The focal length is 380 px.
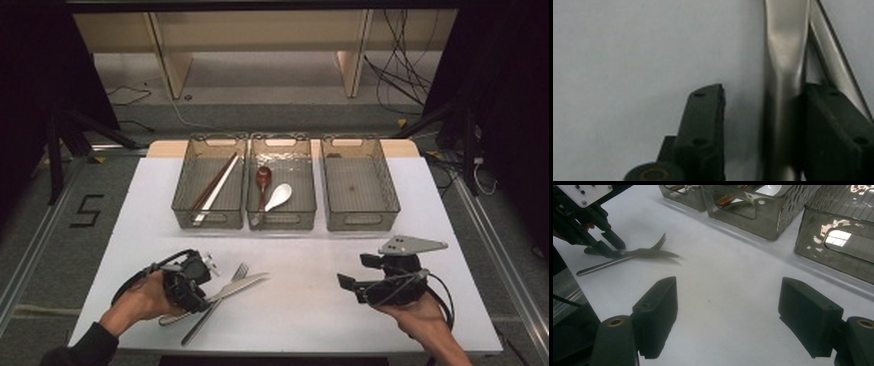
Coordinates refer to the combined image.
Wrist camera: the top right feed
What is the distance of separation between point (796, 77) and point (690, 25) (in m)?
0.034

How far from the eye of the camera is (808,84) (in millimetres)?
93

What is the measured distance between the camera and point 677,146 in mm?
71

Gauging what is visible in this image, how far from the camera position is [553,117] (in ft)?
0.354

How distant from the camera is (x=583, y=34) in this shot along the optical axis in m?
0.106

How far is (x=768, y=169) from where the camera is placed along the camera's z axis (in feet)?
0.299

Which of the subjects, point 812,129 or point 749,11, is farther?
point 749,11

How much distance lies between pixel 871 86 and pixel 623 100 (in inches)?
2.79

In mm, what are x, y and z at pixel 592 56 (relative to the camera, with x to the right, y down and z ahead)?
(-33, -9, 106)

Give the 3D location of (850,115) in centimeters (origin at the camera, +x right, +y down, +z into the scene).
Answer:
(2.8, 0.5, 7.7)

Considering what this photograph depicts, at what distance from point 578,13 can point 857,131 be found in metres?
0.079

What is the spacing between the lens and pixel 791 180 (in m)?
0.091

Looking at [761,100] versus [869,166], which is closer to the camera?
[869,166]

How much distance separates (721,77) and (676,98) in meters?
0.014

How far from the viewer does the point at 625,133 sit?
4.27 inches

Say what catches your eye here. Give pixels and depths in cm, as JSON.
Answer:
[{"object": "knife", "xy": [780, 141], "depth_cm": 9.0}]

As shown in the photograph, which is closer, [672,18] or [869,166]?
[869,166]

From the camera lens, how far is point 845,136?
7.0 cm
